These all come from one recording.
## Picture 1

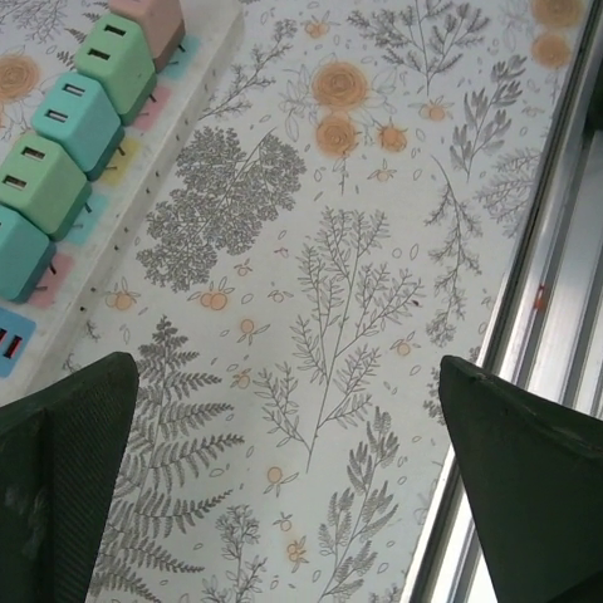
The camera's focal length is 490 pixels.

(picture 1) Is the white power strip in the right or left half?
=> left
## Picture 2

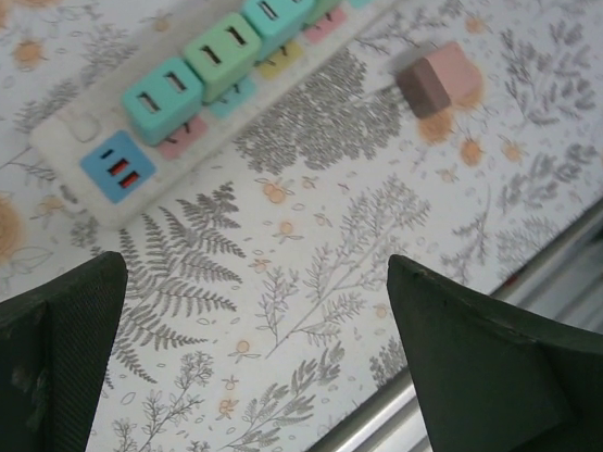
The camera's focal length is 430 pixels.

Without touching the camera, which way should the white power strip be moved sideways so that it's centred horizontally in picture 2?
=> right
